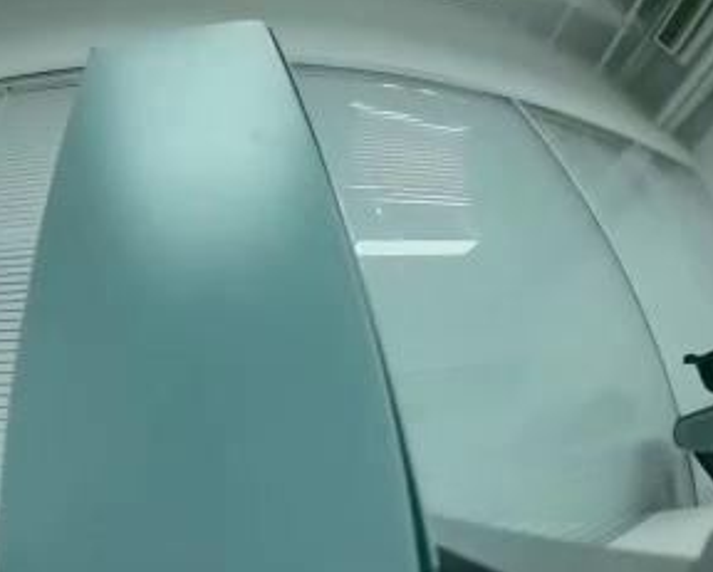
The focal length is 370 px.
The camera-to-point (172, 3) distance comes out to 119.7 centimetres.
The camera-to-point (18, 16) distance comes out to 91.6 centimetres.
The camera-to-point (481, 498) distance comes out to 70.0 centimetres.
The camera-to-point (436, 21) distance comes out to 181.4 centimetres.
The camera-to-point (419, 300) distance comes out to 86.0 centimetres.
